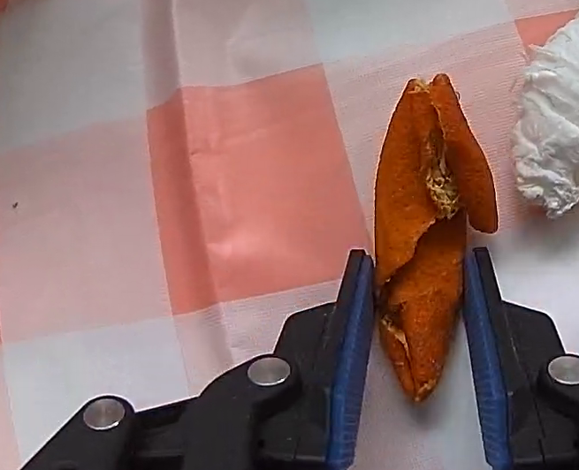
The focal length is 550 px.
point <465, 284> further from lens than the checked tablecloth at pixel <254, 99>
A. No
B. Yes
A
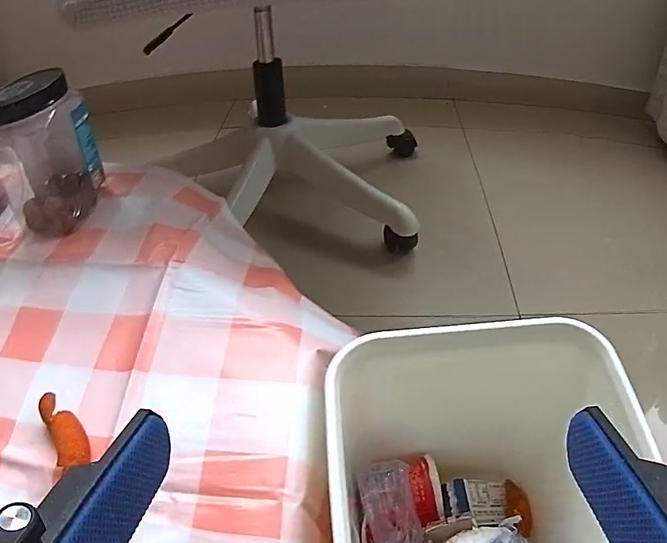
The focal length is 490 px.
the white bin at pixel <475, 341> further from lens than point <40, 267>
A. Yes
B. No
B
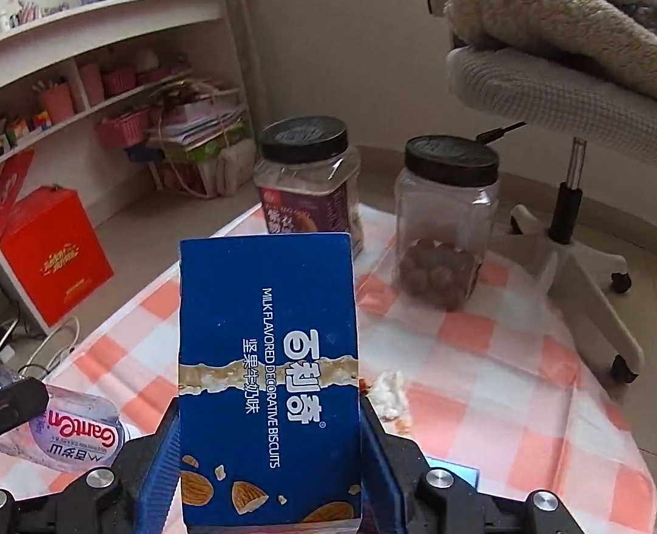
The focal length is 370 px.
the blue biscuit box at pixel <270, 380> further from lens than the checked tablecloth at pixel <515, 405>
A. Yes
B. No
B
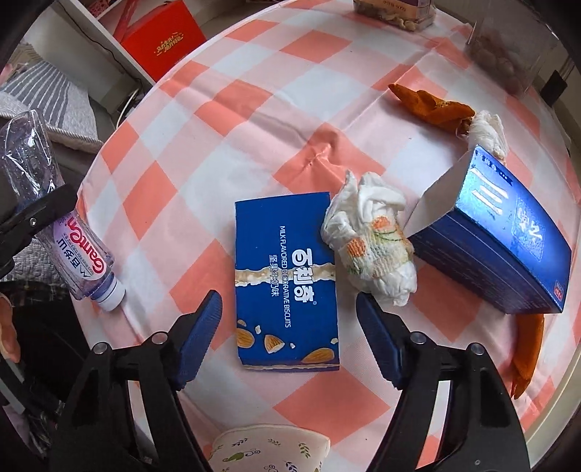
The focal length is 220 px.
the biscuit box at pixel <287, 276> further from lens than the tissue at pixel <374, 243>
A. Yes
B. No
A
